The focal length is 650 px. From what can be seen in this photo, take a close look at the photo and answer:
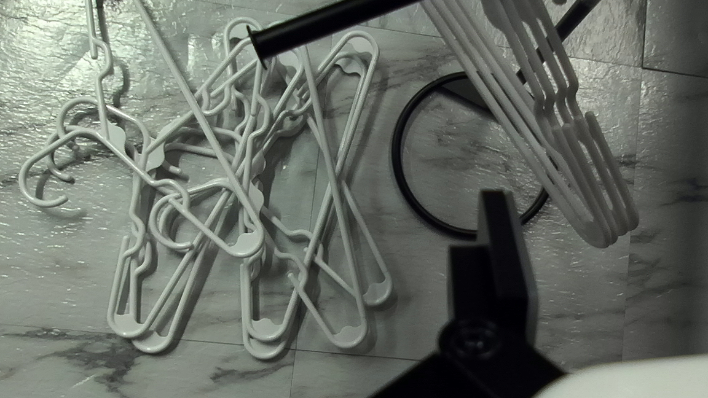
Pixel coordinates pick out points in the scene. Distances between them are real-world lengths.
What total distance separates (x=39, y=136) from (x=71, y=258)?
110 mm

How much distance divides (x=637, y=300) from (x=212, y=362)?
0.402 meters

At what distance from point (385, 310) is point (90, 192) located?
0.279 metres

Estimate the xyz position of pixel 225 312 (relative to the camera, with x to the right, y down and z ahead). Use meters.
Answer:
(-0.113, 0.102, 0.593)

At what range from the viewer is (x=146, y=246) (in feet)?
1.950

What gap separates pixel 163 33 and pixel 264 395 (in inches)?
13.36

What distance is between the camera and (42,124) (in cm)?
60.2

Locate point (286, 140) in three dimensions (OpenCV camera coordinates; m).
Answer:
(-0.061, -0.053, 0.611)

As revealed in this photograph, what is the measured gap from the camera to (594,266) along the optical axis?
2.006 ft

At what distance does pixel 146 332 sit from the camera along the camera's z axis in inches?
23.05

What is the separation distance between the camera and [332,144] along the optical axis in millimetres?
614

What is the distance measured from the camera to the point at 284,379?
588mm

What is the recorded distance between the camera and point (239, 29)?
24.38 inches

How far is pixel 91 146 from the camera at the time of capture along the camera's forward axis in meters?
0.602

